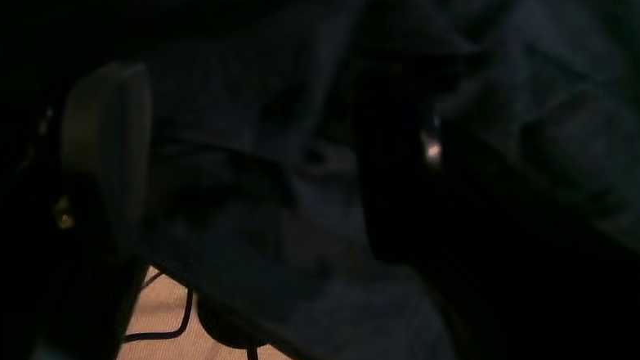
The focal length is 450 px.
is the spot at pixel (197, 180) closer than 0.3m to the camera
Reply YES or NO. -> YES
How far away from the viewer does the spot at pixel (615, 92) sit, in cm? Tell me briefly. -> The camera sees the spot at pixel (615, 92) at a depth of 20.3cm.
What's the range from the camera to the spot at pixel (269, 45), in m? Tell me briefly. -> Seen from the camera, the spot at pixel (269, 45) lies at a depth of 0.155m.
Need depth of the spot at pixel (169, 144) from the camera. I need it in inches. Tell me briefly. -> The spot at pixel (169, 144) has a depth from the camera of 6.3in.
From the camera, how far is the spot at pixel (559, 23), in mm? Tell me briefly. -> In this image, the depth of the spot at pixel (559, 23) is roughly 189mm.
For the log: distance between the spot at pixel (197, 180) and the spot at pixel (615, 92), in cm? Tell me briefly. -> The spot at pixel (197, 180) and the spot at pixel (615, 92) are 17.5cm apart.
